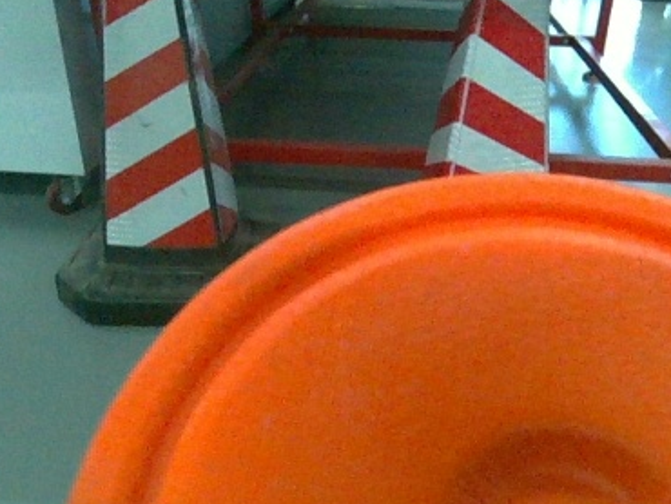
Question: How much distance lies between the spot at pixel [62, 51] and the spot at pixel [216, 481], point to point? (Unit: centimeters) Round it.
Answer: 147

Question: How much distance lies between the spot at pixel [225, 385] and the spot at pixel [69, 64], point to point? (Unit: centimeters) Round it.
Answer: 148

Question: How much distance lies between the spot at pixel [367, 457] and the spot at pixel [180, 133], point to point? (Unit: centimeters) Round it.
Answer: 111

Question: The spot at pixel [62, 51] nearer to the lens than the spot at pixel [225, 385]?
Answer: No

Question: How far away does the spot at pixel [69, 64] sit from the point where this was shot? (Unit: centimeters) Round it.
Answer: 144

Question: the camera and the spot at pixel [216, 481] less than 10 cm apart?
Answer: Yes

